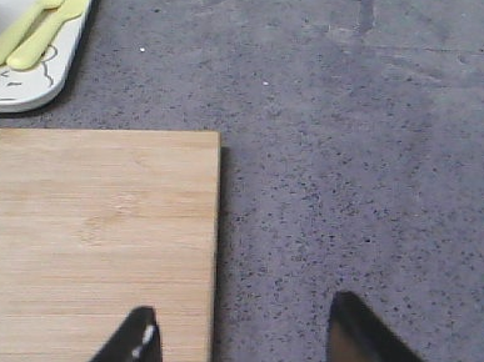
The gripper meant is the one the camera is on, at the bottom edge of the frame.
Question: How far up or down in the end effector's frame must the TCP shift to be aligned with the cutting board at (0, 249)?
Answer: Move the gripper 8.0 centimeters down.

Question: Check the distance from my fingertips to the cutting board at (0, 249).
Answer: Around 24.9 centimeters, I'd say.

